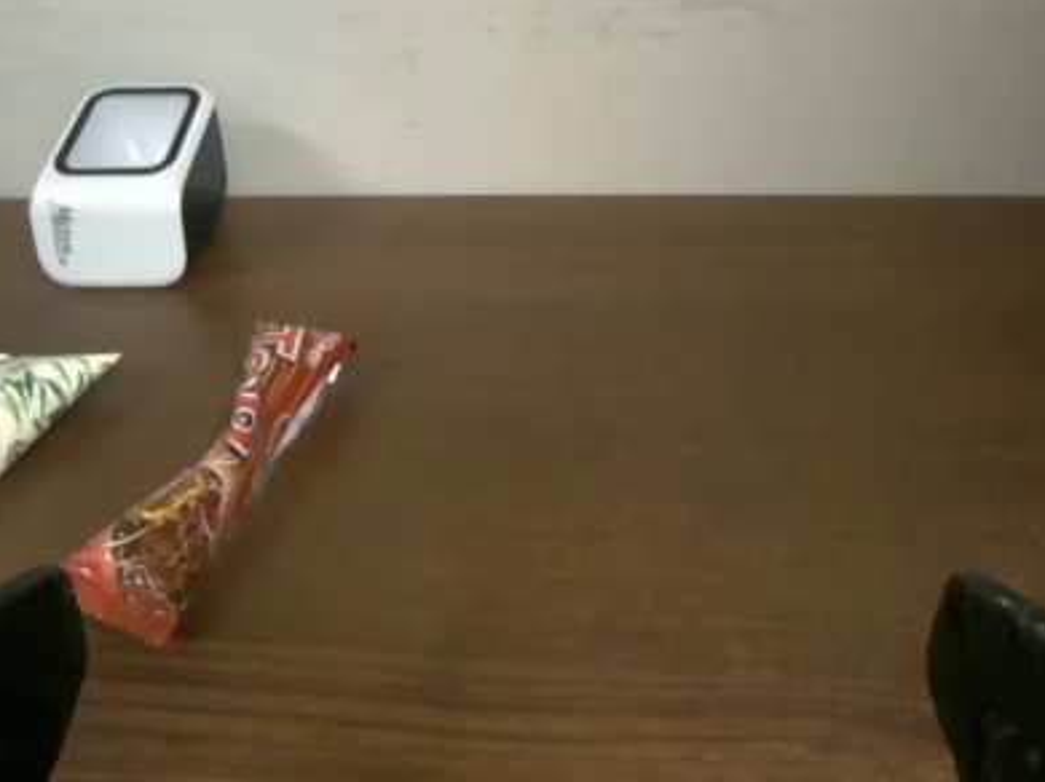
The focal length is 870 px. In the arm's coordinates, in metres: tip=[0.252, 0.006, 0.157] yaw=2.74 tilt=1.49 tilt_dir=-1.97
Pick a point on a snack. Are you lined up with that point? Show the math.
Snack: pixel (137, 569)
Spot straight below the gripper: below the picture
Gap right in the picture: about -0.133 m
Gap up in the picture: about 0.152 m
Picture right, in the arm's axes = (cos(yaw), sin(yaw)) = (cos(2.74), sin(2.74)) = (-0.920, 0.391)
Picture up, in the arm's axes = (-sin(yaw), cos(yaw)) = (-0.391, -0.920)
Move = gap right * picture right + gap up * picture up = -0.133 * (-0.920, 0.391) + 0.152 * (-0.391, -0.920) = (0.063, -0.192) m
Target = tip + move = (0.252, 0.006) + (0.063, -0.192) = (0.315, -0.186) m
Distance to move = sqrt(0.063^2 + (-0.192)^2) = 0.202 m
Lined up (within 0.02 m)? 0.202 >= 0.02, so no
